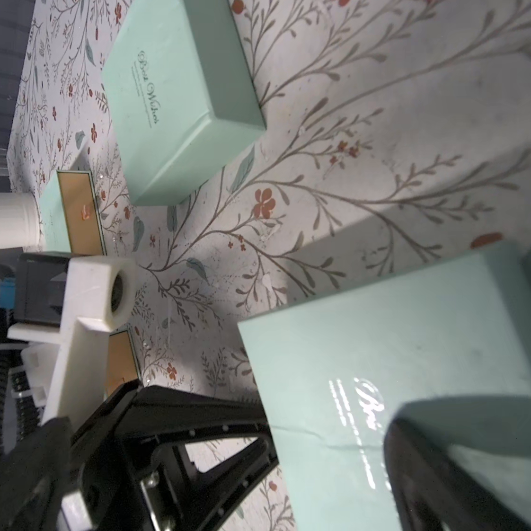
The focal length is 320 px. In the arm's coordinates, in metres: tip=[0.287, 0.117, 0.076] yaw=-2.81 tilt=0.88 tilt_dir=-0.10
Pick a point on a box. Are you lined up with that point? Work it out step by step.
Box: pixel (176, 76)
Going straight down, the gripper lands at: (298, 395)
Offset right in the image: about -0.075 m
Offset up in the image: about 0.122 m
Image right, in the arm's axes = (cos(yaw), sin(yaw)) = (cos(-2.81), sin(-2.81)) = (-0.946, -0.326)
Image up, in the arm's axes = (-sin(yaw), cos(yaw)) = (0.326, -0.946)
Move = offset right * image right + offset up * image up = -0.075 * (-0.946, -0.326) + 0.122 * (0.326, -0.946) = (0.111, -0.091) m
New position = tip + move = (0.287, 0.117) + (0.111, -0.091) = (0.398, 0.026) m
Distance to move = sqrt(0.111^2 + (-0.091)^2) = 0.144 m
Lined up (within 0.02 m)? 0.144 >= 0.02, so no
